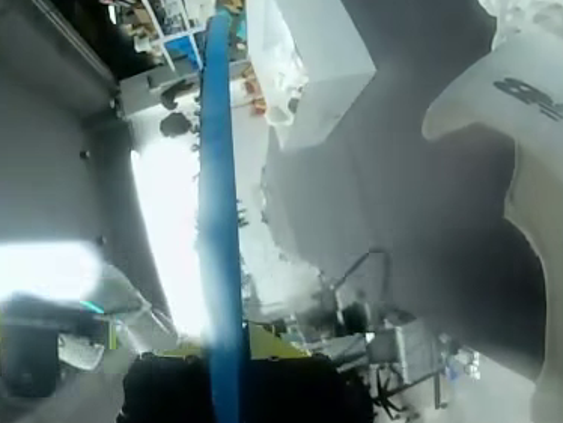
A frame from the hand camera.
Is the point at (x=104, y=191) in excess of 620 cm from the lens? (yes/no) no
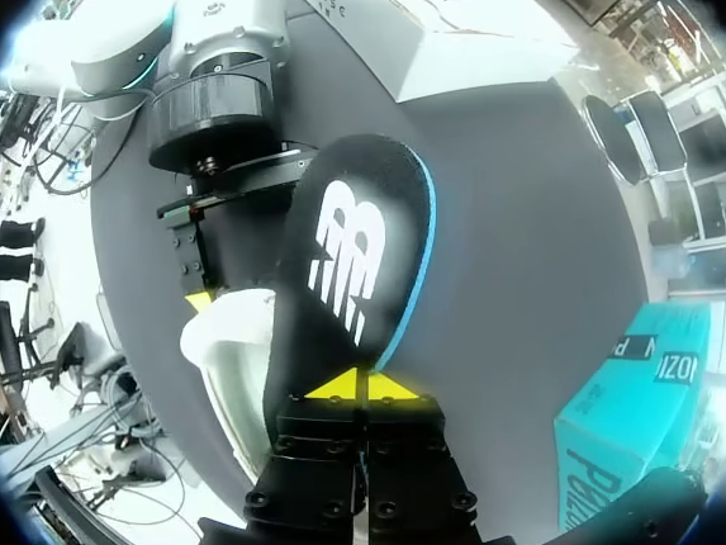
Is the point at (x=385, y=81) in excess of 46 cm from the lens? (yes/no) no
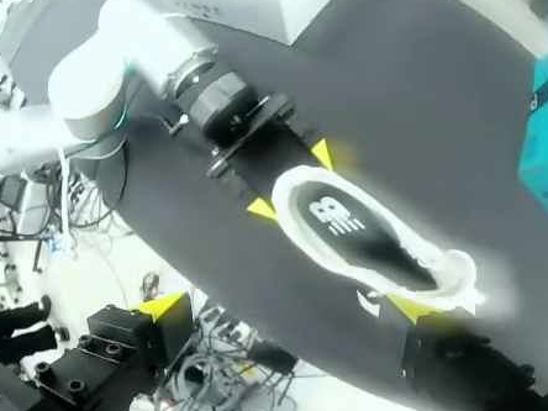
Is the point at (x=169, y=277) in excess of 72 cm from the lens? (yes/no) yes
